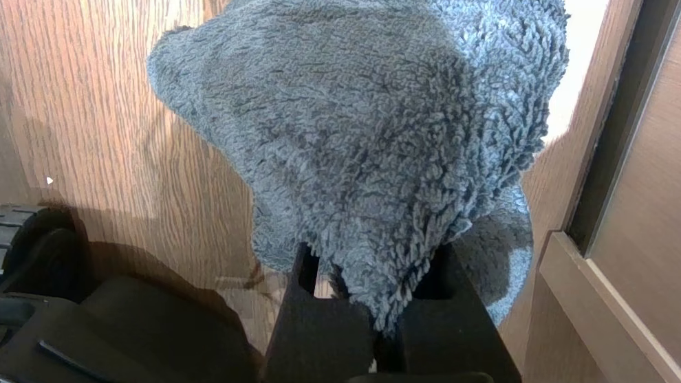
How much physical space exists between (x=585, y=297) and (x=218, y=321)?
0.42 meters

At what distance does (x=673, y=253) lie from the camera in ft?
1.18

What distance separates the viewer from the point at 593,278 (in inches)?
17.29

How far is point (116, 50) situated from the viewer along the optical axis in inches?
16.91

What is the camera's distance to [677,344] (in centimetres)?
35.7

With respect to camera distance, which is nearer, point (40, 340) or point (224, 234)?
point (40, 340)

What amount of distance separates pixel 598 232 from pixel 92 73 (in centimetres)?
53.2

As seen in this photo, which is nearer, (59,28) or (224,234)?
(59,28)

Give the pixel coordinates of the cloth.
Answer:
(369, 99)

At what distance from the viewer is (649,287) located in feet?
1.26

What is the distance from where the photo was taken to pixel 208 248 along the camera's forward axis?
21.13 inches

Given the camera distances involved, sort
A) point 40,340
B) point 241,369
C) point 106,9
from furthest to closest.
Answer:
1. point 241,369
2. point 106,9
3. point 40,340

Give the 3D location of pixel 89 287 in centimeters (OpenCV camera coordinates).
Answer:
(-31.3, 12.0, 54.7)

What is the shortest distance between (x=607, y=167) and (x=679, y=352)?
16.8cm

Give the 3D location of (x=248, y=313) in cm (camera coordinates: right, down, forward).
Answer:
(-12.0, 15.9, 58.1)

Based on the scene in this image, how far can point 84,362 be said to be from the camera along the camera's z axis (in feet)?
1.08

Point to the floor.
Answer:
[59, 63]

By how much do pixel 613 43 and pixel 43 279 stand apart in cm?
60.3

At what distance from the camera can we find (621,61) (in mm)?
409
